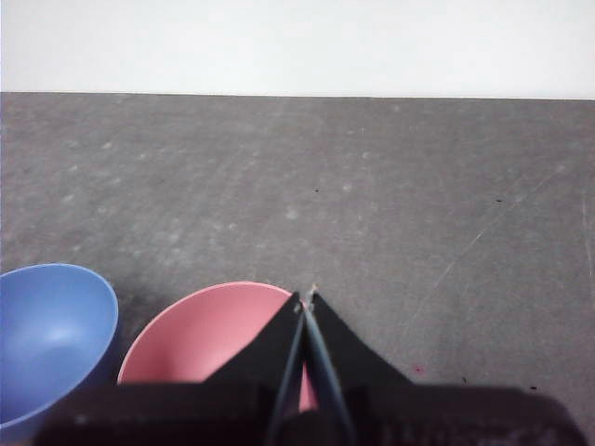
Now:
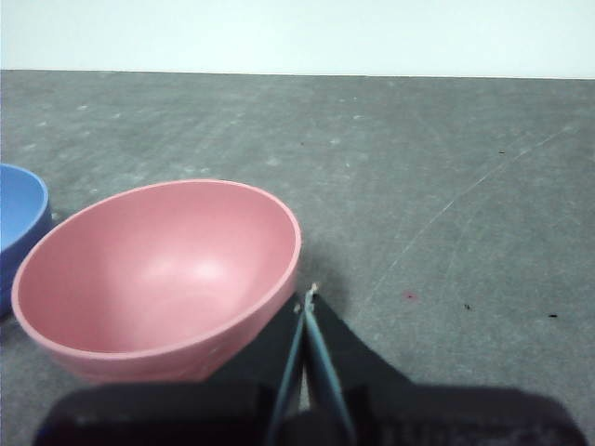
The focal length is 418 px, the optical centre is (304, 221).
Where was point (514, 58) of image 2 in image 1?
[515, 79]
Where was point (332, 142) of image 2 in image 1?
[344, 188]
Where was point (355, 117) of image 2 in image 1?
[364, 155]
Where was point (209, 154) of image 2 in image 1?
[234, 206]
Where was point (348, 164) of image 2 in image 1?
[360, 217]
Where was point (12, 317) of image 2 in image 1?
hidden
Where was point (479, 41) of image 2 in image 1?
[481, 64]
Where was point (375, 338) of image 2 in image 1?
hidden
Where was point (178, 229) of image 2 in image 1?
[224, 319]
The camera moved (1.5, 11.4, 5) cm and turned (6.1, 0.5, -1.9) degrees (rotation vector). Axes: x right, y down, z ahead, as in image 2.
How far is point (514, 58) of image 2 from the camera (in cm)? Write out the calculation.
In image 1: (515, 79)
Lens distortion: small
With the camera's turn undone = (515, 79) rotated by (-6.1, -0.5, 1.9) degrees = (508, 134)
Disparity in y = 134 − 58 = 76 px
Pixels from centre = 134 − 221 = -87 px
Depth = (focal length × move down − pixels from centre × move ahead) / disparity = (418 × 11.4 − (-87) × 5) / 76 = (4765.2 − (-435)) / 76 = 5200.2 / 76 = 68.4 cm
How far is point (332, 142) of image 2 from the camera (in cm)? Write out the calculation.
In image 1: (344, 188)
Lens distortion: small
With the camera's turn undone = (344, 188) rotated by (-6.1, -0.5, 1.9) degrees = (341, 234)
Disparity in y = 234 − 142 = 92 px
Pixels from centre = 234 − 221 = 13 px
Depth = (focal length × move down − pixels from centre × move ahead) / disparity = (418 × 11.4 − 13 × 5) / 92 = (4765.2 − 65) / 92 = 4700.2 / 92 = 51.1 cm
